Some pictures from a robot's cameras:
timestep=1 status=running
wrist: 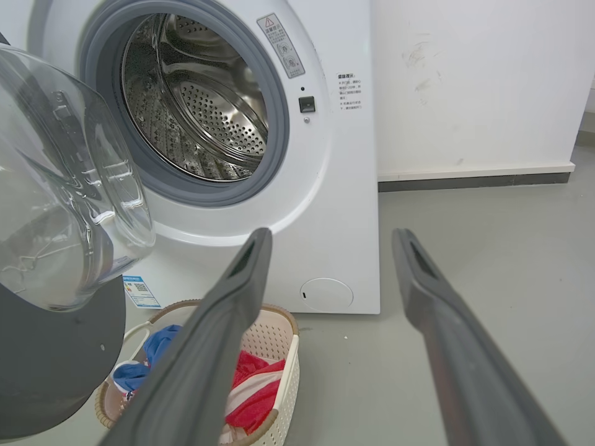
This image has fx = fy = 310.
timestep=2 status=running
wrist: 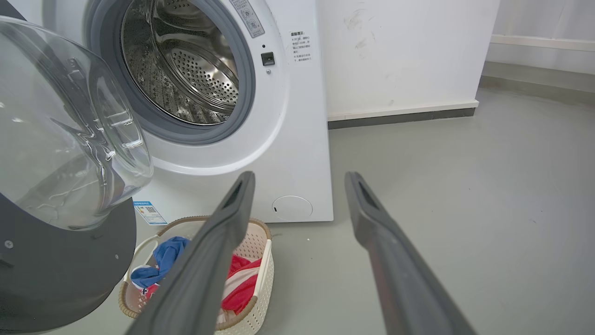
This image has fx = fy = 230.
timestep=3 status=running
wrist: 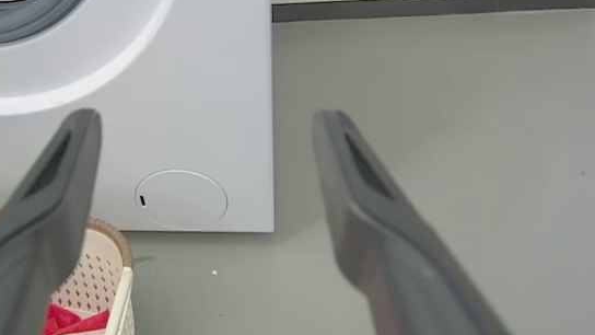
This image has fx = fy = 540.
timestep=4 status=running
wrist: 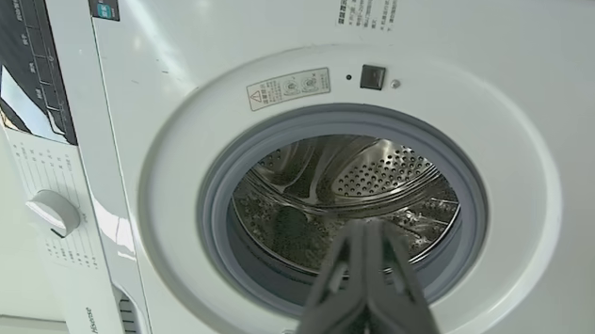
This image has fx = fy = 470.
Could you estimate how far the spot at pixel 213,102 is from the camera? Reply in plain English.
Roughly 46.9 centimeters.
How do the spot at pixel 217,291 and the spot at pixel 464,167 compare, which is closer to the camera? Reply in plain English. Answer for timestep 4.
The spot at pixel 464,167, I think.
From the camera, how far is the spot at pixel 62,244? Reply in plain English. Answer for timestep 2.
About 26.1 centimeters from the camera.
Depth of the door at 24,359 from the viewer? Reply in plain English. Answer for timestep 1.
25.1 centimeters.
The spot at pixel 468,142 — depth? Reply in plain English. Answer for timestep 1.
The camera is 96.7 centimeters from the spot at pixel 468,142.
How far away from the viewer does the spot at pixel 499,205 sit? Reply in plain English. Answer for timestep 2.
Estimated at 64.9 centimeters.
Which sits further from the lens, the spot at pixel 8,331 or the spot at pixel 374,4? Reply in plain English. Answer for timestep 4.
The spot at pixel 8,331 lies farther out.
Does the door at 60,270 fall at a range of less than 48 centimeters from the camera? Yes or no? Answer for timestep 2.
Yes
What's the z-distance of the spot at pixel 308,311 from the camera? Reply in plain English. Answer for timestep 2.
Close to 51.8 centimeters.
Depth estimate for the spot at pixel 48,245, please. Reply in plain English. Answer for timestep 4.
The spot at pixel 48,245 sits about 58.4 centimeters away.
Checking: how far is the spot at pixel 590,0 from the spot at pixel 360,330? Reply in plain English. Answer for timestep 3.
Best guess: 89.9 centimeters.
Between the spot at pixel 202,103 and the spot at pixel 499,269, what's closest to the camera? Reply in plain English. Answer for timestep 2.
I'd say the spot at pixel 499,269.
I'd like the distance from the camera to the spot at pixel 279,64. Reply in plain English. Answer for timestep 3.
It's about 104.1 centimeters away.
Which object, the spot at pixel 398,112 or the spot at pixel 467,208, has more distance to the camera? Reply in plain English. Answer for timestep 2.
The spot at pixel 398,112 lies farther out.
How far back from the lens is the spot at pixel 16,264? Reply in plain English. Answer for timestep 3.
7.3 centimeters.
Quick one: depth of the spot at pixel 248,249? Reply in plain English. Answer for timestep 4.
The spot at pixel 248,249 sits about 62.5 centimeters away.
